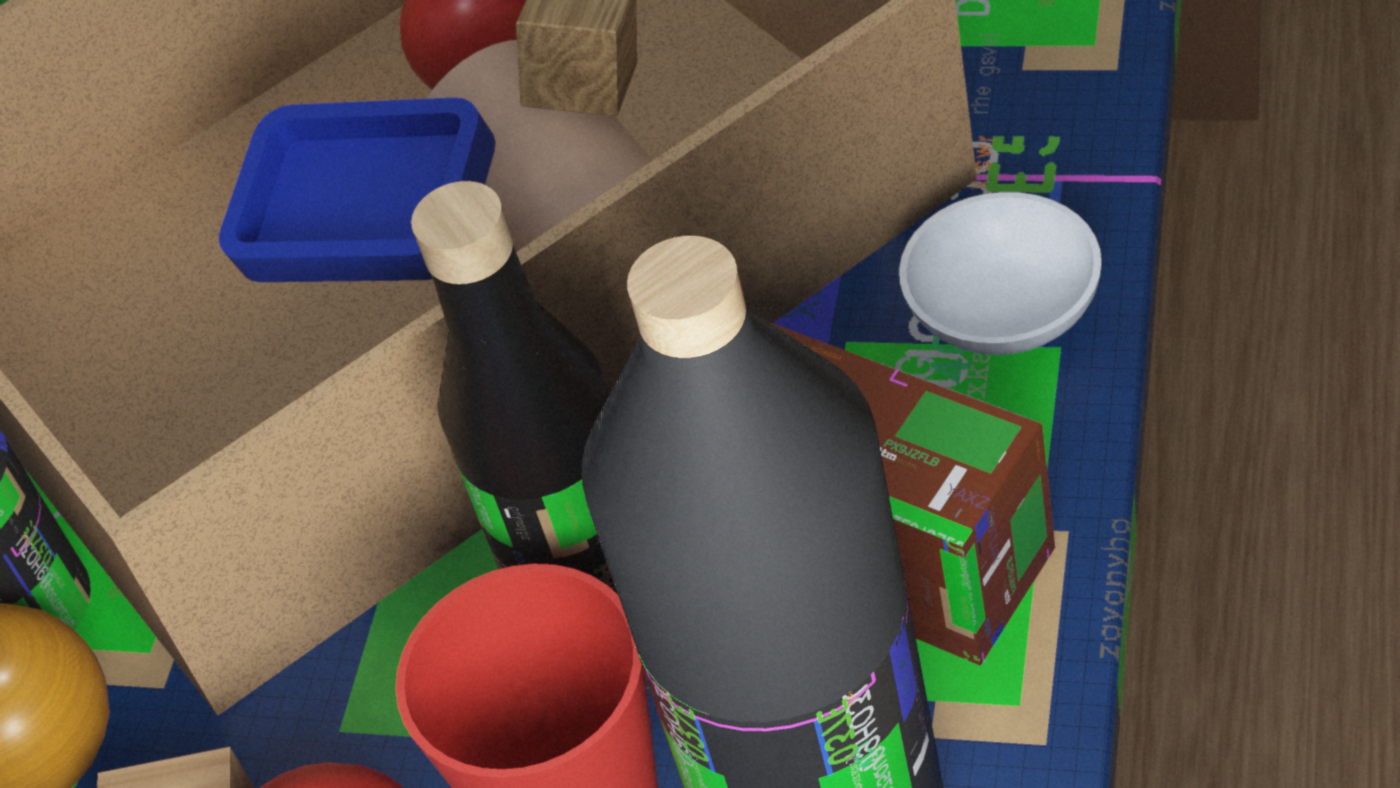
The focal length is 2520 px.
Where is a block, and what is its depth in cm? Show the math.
Position in the image: (576, 54)
Edge pixels: (518, 58), (636, 58)
Size in pixels = 636 − 518 = 118 px
True size ≈ 5.1 cm
Depth = focal length × true size / size in pixels = 2520 × 5.1 / 118 = 108.9 cm
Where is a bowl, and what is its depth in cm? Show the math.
Position in the image: (1000, 272)
Edge pixels: (900, 273), (1099, 273)
Size in pixels = 1099 − 900 = 199 px
True size ≈ 8.2 cm
Depth = focal length × true size / size in pixels = 2520 × 8.2 / 199 = 103.8 cm
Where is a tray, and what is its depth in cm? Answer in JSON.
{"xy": [348, 187], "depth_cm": 106.1}
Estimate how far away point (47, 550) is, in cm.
100.2
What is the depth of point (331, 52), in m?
1.233
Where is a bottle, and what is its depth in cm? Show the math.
Position in the image: (755, 544)
Edge pixels: (603, 551), (888, 497)
Size in pixels = √((888 − 603)² + (551 − 497)²) = 290 px
True size ≈ 8.5 cm
Depth = focal length × true size / size in pixels = 2520 × 8.5 / 290 = 73.9 cm
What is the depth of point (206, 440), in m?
1.087
